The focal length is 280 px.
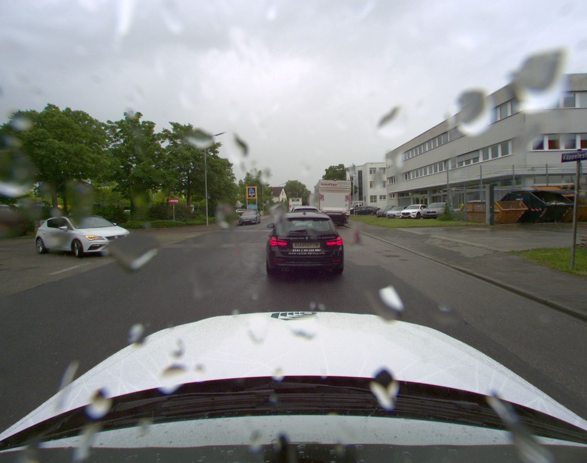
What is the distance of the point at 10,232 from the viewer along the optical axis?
18549 mm

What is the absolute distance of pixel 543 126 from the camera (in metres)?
23.9

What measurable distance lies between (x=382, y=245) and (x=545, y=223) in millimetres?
13175

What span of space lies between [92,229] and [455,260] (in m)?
12.3

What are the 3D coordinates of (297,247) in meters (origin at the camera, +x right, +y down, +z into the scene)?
(0.09, 0.31, 5.94)

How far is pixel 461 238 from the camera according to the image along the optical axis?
40.0 feet

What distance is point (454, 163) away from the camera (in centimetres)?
3594

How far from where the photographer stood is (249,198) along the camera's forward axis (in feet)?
194

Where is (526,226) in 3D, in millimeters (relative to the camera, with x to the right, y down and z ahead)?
(13070, -338, 15880)

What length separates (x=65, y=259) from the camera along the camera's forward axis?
9328 mm

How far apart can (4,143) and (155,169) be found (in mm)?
11003

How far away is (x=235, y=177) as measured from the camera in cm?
4160

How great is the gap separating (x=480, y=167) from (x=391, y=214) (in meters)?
11.0

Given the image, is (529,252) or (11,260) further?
(11,260)

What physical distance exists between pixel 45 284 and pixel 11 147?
1564cm

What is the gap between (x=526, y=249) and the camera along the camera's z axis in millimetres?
8803

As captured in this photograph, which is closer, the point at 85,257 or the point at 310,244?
the point at 310,244

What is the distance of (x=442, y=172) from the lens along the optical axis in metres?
37.9

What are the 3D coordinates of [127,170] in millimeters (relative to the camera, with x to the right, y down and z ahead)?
(-14793, -5354, 24359)

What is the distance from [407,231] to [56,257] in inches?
649

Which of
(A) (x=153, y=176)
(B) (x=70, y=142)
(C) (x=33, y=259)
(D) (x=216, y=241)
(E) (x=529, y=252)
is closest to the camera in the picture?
(E) (x=529, y=252)

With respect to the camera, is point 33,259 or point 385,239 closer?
point 33,259

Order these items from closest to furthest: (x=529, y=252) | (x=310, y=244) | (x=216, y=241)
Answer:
(x=310, y=244), (x=529, y=252), (x=216, y=241)
